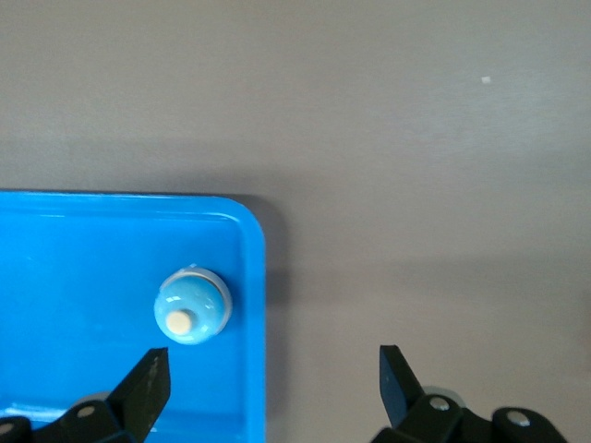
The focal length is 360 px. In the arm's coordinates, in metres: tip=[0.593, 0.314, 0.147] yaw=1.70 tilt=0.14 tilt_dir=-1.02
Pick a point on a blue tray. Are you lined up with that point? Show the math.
Blue tray: pixel (87, 258)
Going straight down, the gripper lands at: (304, 262)
Error right in the picture ≈ -0.200 m
Error up in the picture ≈ 0.001 m
Picture right, in the arm's axes = (cos(yaw), sin(yaw)) = (cos(1.70), sin(1.70)) = (-0.129, 0.992)
Picture up, in the arm's axes = (-sin(yaw), cos(yaw)) = (-0.992, -0.129)
Move = error right × picture right + error up × picture up = -0.200 × (-0.129, 0.992) + 0.001 × (-0.992, -0.129) = (0.025, -0.199) m
Target = tip + move = (0.593, 0.314) + (0.025, -0.199) = (0.618, 0.115) m
Length of the move = √(0.025² + (-0.199)²) = 0.201 m
Lined up (within 0.02 m)? 0.201 ≥ 0.02, so no
